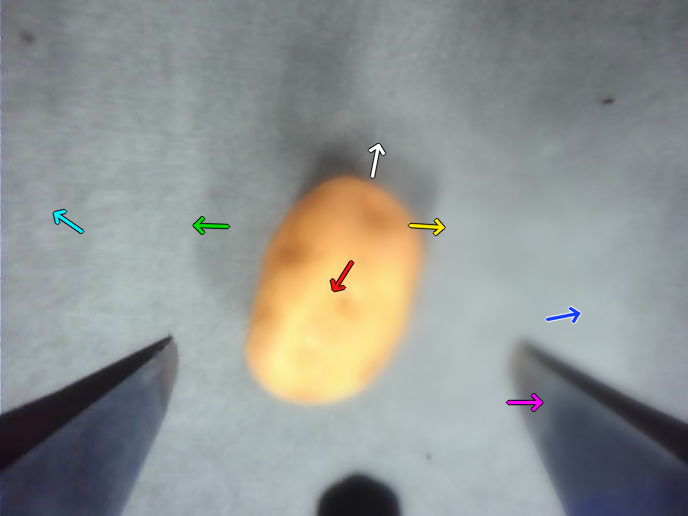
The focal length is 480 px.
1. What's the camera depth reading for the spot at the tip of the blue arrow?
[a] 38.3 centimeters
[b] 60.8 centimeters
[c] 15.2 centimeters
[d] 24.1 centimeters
d
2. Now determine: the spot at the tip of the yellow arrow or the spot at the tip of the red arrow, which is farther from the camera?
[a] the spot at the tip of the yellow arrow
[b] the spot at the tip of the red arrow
a
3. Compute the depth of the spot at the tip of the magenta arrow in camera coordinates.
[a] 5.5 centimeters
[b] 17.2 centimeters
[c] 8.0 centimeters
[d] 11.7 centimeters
d
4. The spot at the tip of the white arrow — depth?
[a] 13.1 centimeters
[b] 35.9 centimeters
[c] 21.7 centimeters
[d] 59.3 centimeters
c
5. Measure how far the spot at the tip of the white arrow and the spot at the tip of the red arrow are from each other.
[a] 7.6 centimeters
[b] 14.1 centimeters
a
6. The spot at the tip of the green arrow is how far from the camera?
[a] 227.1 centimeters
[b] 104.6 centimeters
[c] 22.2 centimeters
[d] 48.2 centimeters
c
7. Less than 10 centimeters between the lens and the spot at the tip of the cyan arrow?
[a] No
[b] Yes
a
